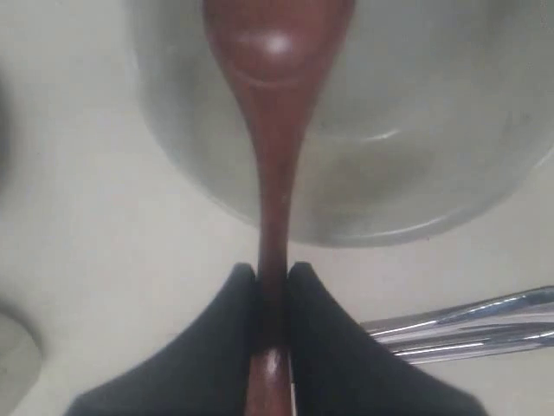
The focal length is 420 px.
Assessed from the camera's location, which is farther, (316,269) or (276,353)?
(316,269)

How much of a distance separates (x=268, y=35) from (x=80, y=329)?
0.737ft

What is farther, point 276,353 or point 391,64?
point 391,64

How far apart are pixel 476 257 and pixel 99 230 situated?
0.594 feet

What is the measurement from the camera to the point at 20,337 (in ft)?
0.809

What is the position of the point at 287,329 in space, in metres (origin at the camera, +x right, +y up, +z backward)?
(0.002, -0.026, -0.080)

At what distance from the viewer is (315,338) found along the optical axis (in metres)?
0.078

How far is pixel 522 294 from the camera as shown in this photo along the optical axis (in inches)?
7.63

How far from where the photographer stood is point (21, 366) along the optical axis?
0.787 ft

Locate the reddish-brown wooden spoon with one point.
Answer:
(276, 131)

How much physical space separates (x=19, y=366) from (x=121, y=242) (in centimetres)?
9.7

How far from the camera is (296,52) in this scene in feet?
0.417

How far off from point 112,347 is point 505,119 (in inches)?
9.82

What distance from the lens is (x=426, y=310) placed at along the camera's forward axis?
20.7 cm

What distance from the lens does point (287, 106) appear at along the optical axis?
0.133 metres

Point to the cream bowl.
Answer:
[415, 156]

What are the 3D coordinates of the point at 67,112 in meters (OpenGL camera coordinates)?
(-0.093, 0.034, -0.192)

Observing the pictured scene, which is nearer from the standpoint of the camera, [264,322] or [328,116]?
[264,322]

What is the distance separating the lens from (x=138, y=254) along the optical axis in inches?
8.74
